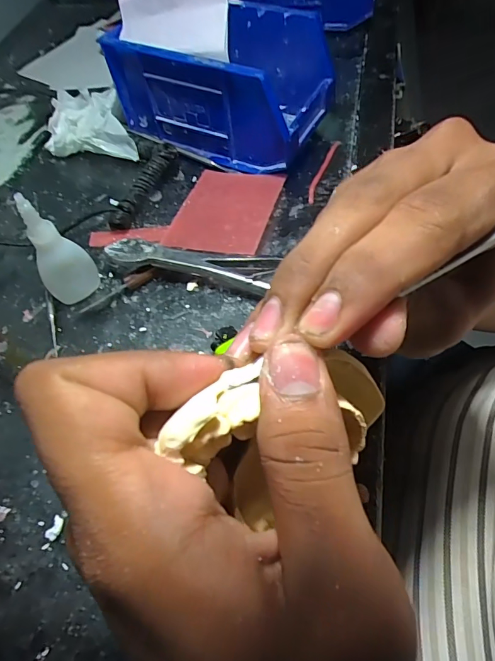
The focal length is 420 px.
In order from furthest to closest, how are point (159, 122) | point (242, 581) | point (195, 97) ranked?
1. point (159, 122)
2. point (195, 97)
3. point (242, 581)

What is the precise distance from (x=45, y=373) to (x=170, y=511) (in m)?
0.043

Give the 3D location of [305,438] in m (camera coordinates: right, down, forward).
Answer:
(0.014, 0.027, 0.104)

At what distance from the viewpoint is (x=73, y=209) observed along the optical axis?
35.7cm

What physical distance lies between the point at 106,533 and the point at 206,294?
8.94 inches

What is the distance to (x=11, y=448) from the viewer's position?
25.4 cm

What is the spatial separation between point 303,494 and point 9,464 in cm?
22.1

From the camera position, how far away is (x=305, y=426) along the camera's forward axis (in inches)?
4.16

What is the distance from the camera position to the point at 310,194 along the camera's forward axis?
347 millimetres

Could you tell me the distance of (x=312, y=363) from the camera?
11.6 centimetres

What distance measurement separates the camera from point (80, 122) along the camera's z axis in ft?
1.251

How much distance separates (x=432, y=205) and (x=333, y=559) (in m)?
0.094

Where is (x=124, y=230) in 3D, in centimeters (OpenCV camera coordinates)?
(-9.9, -8.0, 33.6)

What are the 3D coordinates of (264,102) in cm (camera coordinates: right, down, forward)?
(1.3, -16.5, 30.5)

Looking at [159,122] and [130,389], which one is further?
[159,122]

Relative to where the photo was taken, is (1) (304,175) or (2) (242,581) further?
(1) (304,175)

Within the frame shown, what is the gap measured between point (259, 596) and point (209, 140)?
355 mm

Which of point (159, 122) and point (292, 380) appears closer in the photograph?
point (292, 380)

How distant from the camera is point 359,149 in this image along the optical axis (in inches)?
14.92

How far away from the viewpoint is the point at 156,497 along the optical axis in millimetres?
90

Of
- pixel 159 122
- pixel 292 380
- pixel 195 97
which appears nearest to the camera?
pixel 292 380

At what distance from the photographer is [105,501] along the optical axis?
0.290 feet

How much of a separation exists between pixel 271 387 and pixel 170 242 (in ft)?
0.756
